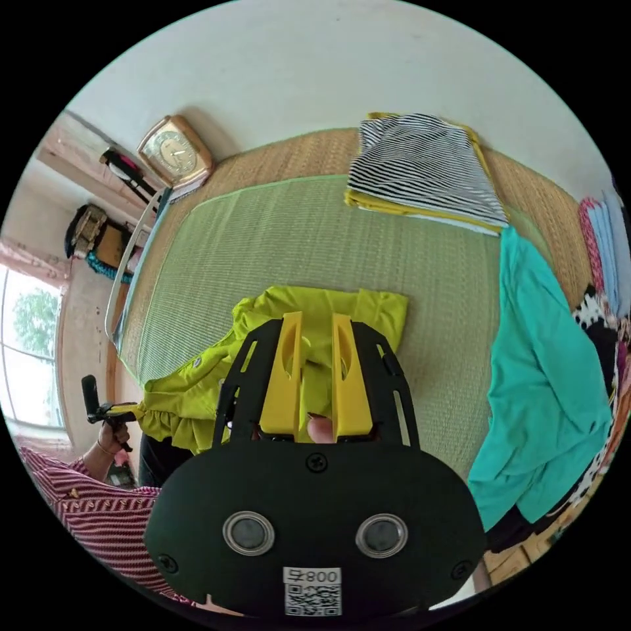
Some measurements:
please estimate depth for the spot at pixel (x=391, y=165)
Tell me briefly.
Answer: 0.256 meters from the camera.
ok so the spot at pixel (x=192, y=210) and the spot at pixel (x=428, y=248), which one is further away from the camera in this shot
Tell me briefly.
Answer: The spot at pixel (x=192, y=210) is more distant.
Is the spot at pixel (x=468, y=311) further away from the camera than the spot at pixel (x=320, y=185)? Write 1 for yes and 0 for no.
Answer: 0
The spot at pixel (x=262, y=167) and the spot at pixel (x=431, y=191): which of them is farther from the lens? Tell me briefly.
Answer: That's the spot at pixel (x=262, y=167).
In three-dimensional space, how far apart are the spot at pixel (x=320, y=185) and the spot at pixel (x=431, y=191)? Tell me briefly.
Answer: Approximately 0.253 meters.
